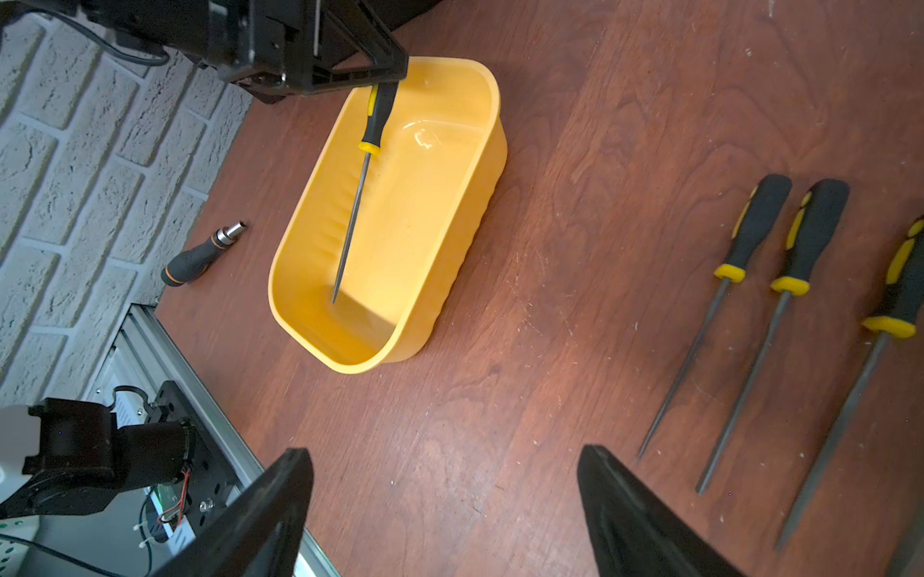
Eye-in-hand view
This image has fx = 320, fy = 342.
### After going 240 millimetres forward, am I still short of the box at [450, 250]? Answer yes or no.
no

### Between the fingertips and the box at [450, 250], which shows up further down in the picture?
the fingertips

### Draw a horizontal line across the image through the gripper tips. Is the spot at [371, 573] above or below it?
below

